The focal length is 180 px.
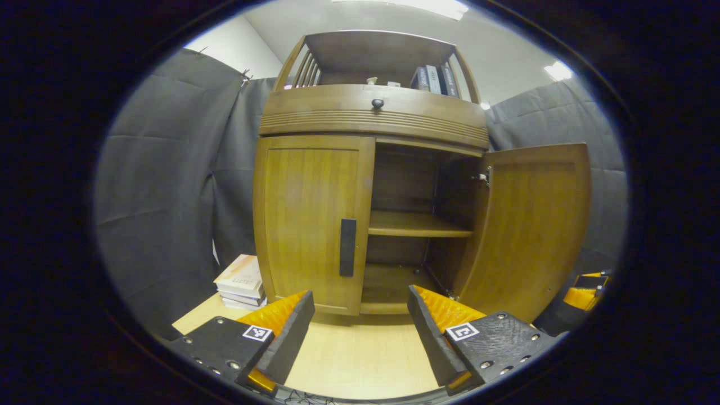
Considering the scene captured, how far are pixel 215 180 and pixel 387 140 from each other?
1.013m

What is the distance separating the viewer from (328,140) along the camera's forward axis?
358 mm

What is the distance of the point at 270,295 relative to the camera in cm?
44.1

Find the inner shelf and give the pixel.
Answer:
(416, 225)

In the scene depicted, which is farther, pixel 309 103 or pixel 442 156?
pixel 442 156

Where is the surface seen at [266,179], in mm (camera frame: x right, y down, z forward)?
(-216, -68, 376)

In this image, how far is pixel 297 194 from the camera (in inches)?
14.97

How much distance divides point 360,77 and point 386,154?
0.450 metres

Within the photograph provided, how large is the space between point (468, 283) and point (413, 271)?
14.80 inches

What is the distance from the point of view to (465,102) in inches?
13.26

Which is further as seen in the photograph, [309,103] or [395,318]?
[395,318]

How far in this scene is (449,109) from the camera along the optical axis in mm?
344

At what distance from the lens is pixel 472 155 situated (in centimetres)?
37.8

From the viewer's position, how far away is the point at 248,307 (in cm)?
46.0

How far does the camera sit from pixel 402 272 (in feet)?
2.403

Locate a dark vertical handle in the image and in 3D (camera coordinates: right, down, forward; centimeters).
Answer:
[348, 247], at (-2.3, 10.4, 37.7)

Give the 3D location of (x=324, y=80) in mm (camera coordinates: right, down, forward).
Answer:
(-163, -669, 642)

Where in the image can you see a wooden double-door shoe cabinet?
(371, 117)

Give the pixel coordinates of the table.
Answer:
(360, 354)

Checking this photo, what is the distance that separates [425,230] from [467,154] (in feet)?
0.803
